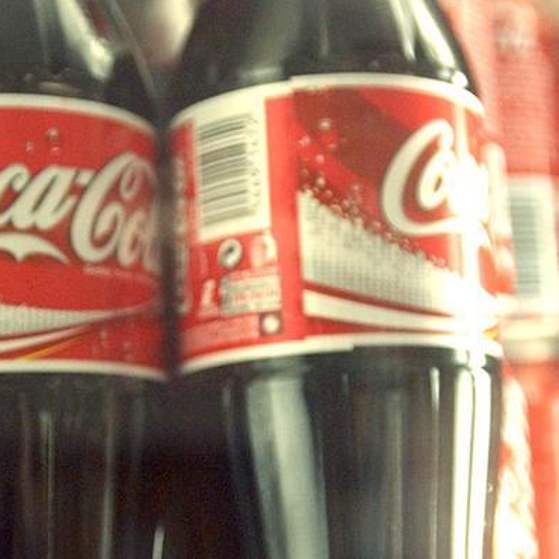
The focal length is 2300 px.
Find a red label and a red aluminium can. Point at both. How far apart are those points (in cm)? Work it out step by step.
Red label: pixel (332, 218), depth: about 47.3 cm
Red aluminium can: pixel (466, 21), depth: about 55.8 cm
Gap in the image plane: about 6.3 cm
Depth gap = 55.8 - 47.3 = 8.5 cm
Total distance = sqrt(gap in the image plane^2 + depth gap^2) = sqrt(6.3^2 + 8.5^2) = 10.6 cm
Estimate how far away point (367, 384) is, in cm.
47.1
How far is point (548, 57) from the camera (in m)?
0.598
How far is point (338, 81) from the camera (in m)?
0.480
